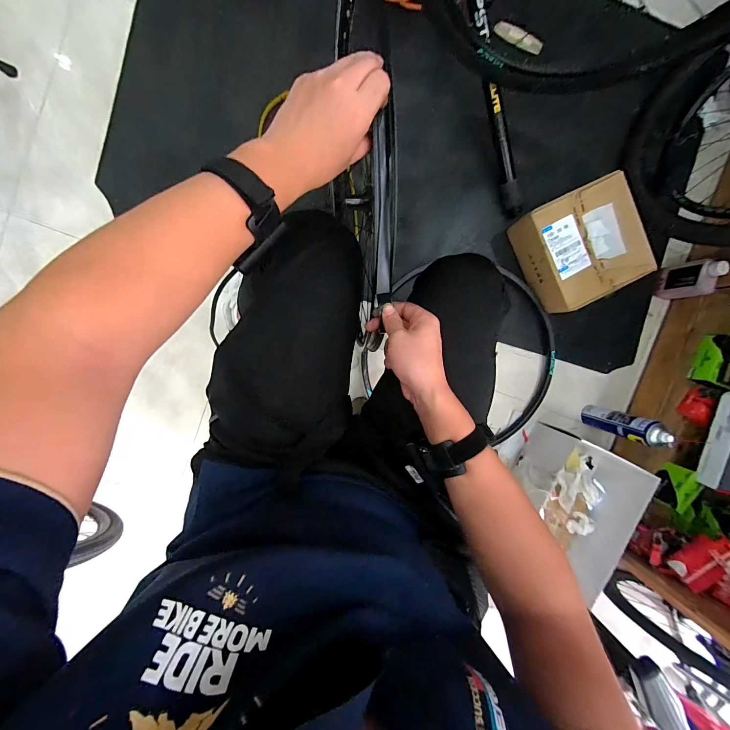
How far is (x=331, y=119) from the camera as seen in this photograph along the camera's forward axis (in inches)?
11.12

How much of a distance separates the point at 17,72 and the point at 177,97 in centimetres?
37.5

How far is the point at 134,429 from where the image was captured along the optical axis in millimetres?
846

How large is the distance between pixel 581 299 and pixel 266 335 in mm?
809

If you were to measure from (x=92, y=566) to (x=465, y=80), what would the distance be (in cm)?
132.9

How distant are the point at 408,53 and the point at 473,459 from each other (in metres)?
0.926

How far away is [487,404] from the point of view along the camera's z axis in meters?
0.452

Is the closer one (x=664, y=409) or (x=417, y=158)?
(x=417, y=158)

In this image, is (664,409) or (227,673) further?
(664,409)

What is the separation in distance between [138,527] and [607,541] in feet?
4.174

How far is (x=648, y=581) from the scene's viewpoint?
82.8 centimetres

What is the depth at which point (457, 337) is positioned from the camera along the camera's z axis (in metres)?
0.466

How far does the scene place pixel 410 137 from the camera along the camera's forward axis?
0.825m

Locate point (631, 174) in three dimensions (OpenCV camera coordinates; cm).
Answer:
(81.8, -58.4, 98.4)

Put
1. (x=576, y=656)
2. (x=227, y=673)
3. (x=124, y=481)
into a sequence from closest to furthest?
(x=227, y=673), (x=576, y=656), (x=124, y=481)

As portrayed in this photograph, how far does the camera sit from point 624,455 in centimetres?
96.5

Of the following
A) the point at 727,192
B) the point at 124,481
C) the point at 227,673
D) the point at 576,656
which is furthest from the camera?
the point at 727,192

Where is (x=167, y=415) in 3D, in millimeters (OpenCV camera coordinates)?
(-556, 141, 902)

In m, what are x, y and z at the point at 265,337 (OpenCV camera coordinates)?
(-0.129, -0.035, 0.415)

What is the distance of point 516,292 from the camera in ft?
3.120

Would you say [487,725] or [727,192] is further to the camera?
[727,192]

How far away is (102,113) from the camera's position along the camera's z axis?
848 millimetres

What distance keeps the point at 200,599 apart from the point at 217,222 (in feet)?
0.812
